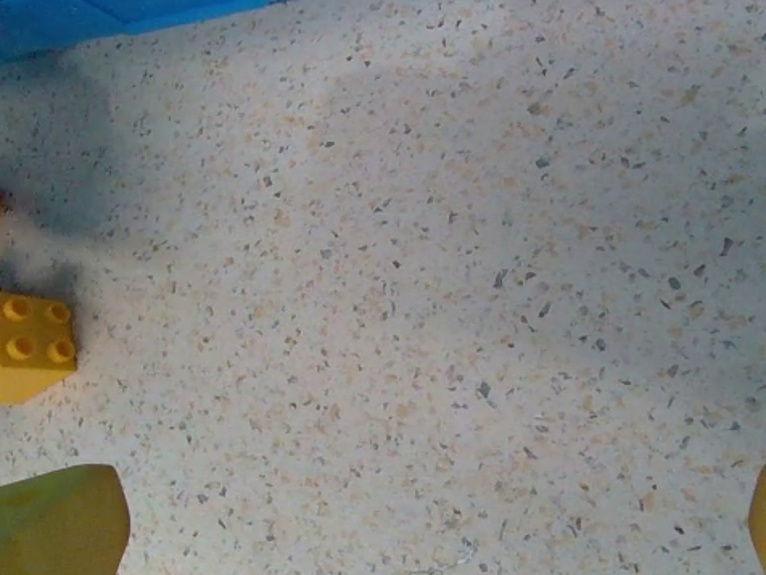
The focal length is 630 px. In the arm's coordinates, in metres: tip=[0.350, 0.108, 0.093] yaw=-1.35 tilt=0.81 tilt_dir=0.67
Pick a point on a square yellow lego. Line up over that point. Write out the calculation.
Square yellow lego: at (0, 351)
Where the gripper would land: (567, 464)
Offset right in the picture ≈ -0.202 m
Offset up in the picture ≈ 0.038 m
Picture right, in the arm's axes = (cos(yaw), sin(yaw)) = (cos(-1.35), sin(-1.35)) = (0.219, -0.976)
Picture up, in the arm's axes = (-sin(yaw), cos(yaw)) = (0.976, 0.219)
Move = offset right · picture right + offset up · picture up = -0.202 · (0.219, -0.976) + 0.038 · (0.976, 0.219) = (-0.007, 0.205) m
Goal = tip + move = (0.350, 0.108) + (-0.007, 0.205) = (0.343, 0.313) m
Length of the move = √((-0.007)² + 0.205²) = 0.205 m
Lined up before moving (within 0.02 m)? 0.205 ≥ 0.02, so no
